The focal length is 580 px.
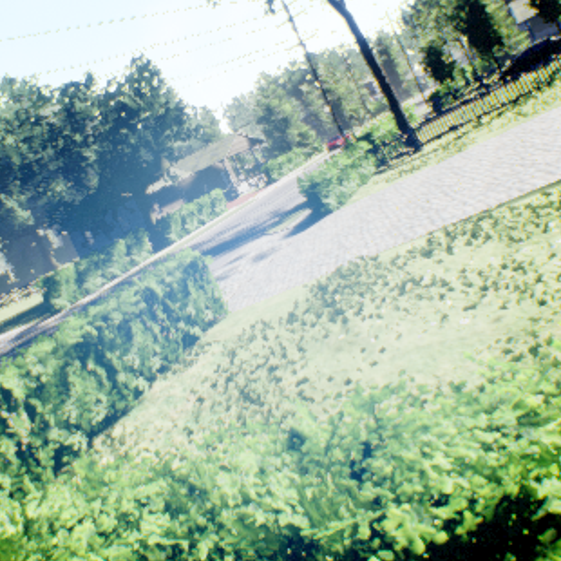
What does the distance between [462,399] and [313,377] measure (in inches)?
214

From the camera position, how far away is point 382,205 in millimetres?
19186

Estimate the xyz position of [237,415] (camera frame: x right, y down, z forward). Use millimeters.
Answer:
(-683, 1925, 8950)

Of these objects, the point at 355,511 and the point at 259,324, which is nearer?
the point at 355,511

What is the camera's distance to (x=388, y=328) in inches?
352

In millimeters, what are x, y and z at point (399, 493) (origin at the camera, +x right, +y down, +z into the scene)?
(456, 831, 2580)

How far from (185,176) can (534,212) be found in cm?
5325

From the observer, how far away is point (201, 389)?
35.0 ft

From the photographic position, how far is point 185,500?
3.42m

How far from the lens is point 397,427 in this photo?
11.4 feet

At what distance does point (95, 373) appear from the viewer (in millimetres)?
11205

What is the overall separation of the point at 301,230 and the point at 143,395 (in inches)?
503

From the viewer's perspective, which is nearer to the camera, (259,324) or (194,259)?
(259,324)

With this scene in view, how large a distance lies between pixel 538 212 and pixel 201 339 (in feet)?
24.6

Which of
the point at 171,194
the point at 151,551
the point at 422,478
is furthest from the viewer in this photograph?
the point at 171,194

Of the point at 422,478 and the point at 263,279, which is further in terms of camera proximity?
the point at 263,279

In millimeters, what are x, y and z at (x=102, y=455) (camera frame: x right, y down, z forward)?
(-3078, 2904, 10103)

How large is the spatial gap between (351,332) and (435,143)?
24.7m

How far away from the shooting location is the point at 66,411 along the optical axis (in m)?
10.4

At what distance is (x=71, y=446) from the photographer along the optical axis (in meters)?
10.2

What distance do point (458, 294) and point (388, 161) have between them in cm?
2302

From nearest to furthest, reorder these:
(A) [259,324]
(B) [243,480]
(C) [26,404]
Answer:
(B) [243,480], (C) [26,404], (A) [259,324]

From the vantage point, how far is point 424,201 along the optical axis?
16122mm
